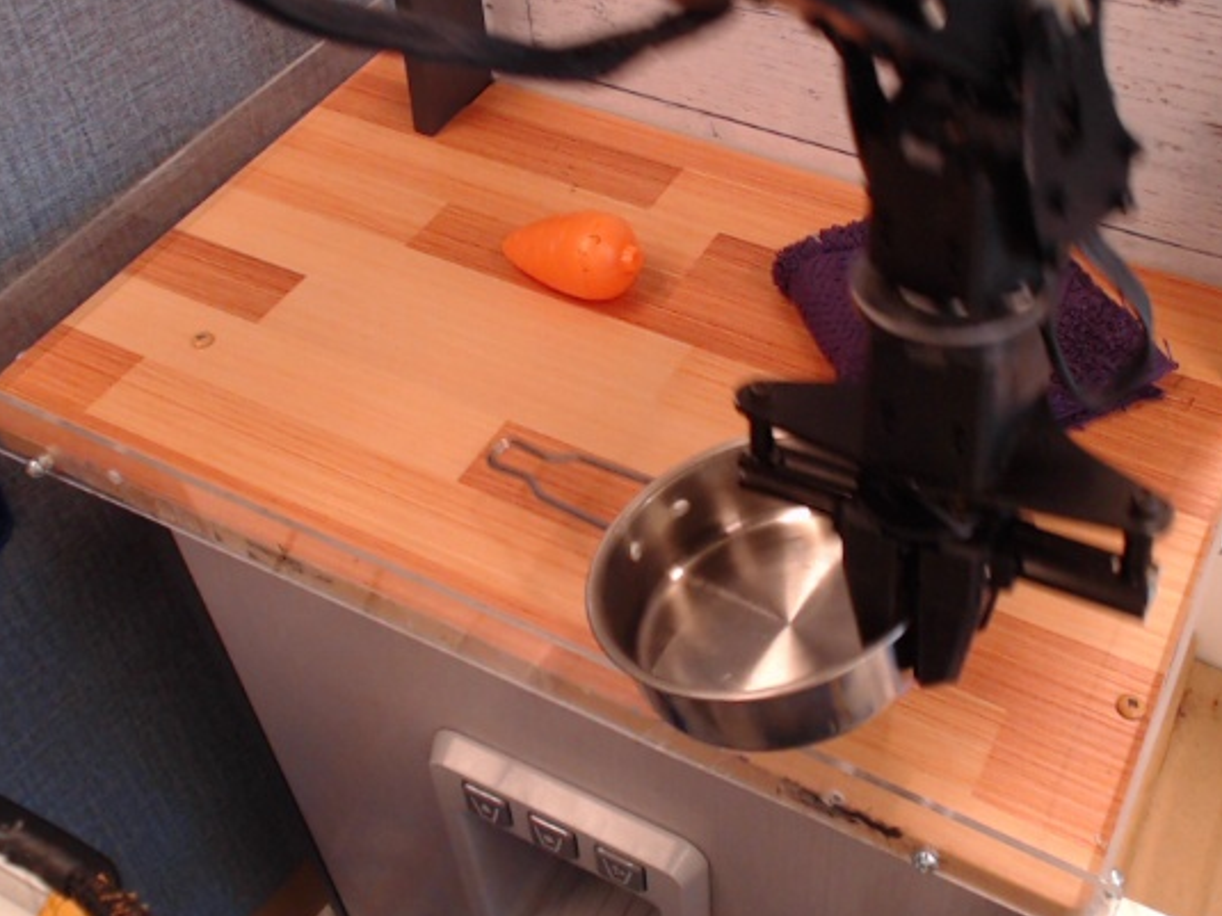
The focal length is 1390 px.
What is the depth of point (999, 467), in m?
0.307
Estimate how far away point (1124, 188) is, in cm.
28.3
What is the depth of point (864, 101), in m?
0.275
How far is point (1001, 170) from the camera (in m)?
0.257
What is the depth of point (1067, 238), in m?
0.272
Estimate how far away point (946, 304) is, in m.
0.277
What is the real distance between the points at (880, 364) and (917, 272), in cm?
2.6
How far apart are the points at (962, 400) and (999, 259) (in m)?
0.034
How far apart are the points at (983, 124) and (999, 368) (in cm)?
5.2
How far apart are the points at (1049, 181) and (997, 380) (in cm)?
5.0
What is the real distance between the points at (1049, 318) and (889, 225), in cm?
6.0
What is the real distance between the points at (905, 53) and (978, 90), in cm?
1.6
